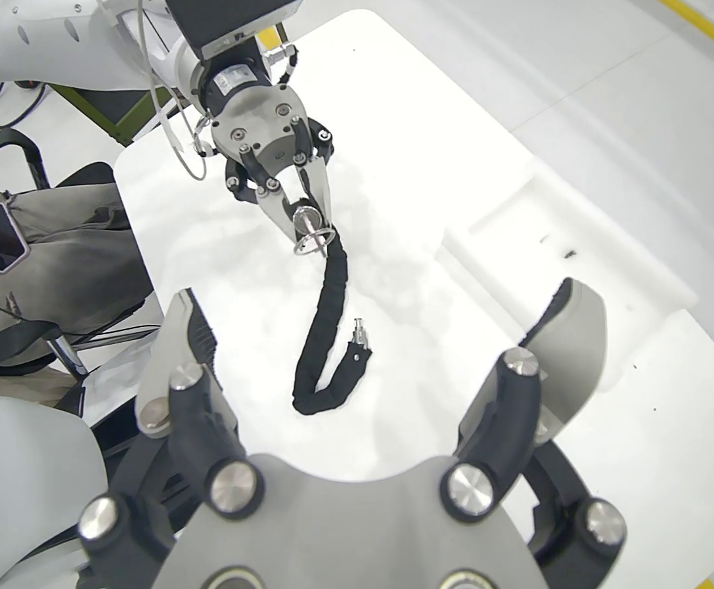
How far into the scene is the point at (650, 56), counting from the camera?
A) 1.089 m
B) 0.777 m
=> A
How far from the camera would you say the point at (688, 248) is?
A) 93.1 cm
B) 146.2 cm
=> A
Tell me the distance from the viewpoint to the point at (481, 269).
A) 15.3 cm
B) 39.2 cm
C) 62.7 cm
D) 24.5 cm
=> B
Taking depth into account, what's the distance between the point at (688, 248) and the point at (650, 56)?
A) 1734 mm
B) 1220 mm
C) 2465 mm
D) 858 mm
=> D
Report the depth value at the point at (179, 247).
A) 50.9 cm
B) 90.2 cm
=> A
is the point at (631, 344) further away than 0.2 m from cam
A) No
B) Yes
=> B
